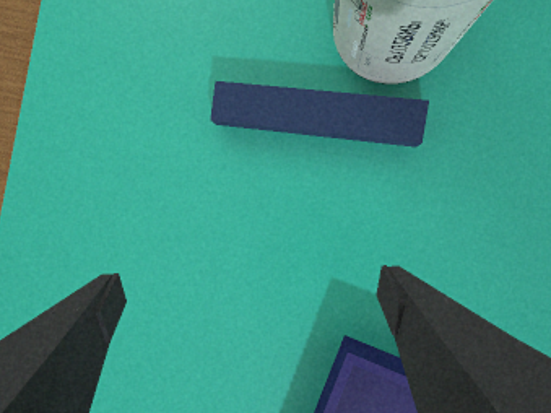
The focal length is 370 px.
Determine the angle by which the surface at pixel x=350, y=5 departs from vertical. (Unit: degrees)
0 deg

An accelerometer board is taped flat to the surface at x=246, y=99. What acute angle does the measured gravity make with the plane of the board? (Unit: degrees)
90 deg

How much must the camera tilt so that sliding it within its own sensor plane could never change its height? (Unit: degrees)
7 deg

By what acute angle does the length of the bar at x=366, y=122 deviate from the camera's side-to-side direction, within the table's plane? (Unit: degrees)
8 deg

